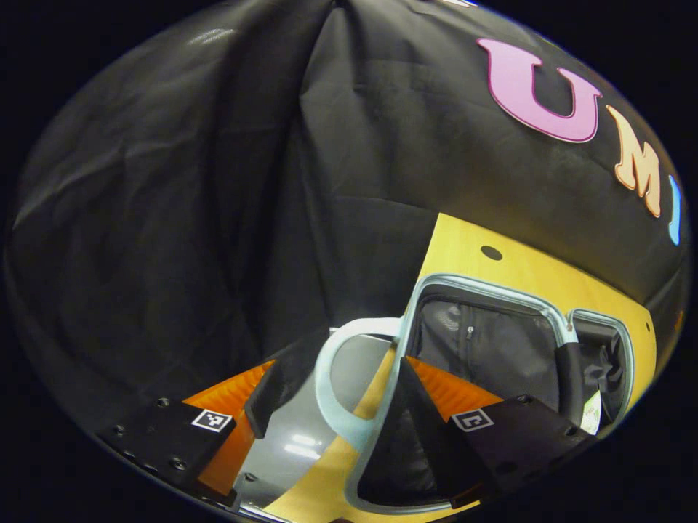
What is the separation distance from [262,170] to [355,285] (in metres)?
0.564

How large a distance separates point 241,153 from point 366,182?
1.095 ft

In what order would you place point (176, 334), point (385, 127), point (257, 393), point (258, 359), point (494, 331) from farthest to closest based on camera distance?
point (258, 359) > point (385, 127) > point (176, 334) > point (494, 331) > point (257, 393)

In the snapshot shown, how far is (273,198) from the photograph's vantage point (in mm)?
505

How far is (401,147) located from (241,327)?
25.47 inches

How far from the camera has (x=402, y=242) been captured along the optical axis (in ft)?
2.216

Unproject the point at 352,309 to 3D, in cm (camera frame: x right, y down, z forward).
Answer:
(1.4, 22.1, 93.2)

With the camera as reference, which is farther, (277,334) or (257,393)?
(277,334)

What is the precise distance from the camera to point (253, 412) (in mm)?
74

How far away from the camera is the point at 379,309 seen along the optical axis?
2.957 ft

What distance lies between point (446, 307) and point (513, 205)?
1.385 feet

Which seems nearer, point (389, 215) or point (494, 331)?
point (494, 331)

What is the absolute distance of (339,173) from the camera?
1.868 ft

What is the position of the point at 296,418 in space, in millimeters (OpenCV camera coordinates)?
(-211, 733, 731)

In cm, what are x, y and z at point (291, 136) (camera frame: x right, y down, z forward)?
(-13.4, -33.5, 46.5)

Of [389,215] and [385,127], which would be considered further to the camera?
[389,215]

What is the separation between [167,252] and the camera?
0.281 m

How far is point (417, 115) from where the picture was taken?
420 millimetres

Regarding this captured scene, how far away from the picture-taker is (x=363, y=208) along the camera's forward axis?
633mm

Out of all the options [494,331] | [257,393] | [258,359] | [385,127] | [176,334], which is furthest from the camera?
[258,359]

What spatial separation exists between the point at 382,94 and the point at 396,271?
59.8 centimetres

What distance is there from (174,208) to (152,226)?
0.049 m

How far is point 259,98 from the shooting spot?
12.43 inches
